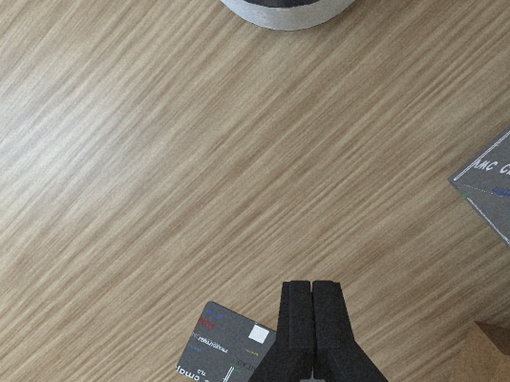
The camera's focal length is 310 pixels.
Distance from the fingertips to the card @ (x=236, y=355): 8 centimetres.
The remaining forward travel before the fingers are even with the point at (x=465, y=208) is 4 centimetres.
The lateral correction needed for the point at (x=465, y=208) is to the right.
